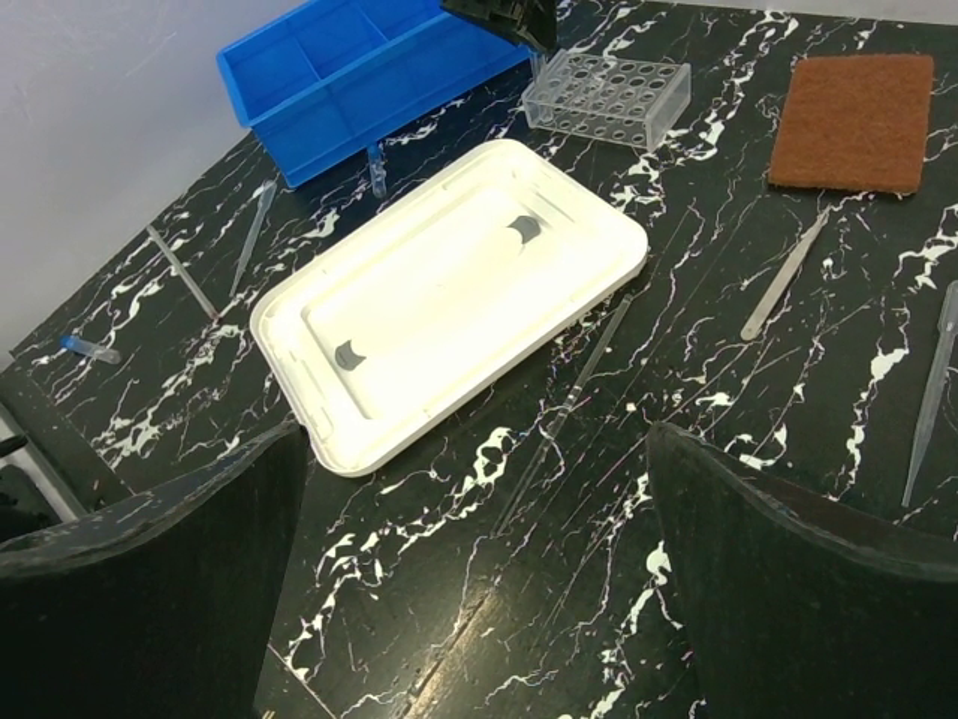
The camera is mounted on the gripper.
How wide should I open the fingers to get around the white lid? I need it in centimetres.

29.4 centimeters

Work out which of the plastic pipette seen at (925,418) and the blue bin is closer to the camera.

the plastic pipette

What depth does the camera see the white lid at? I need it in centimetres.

47.9 centimeters

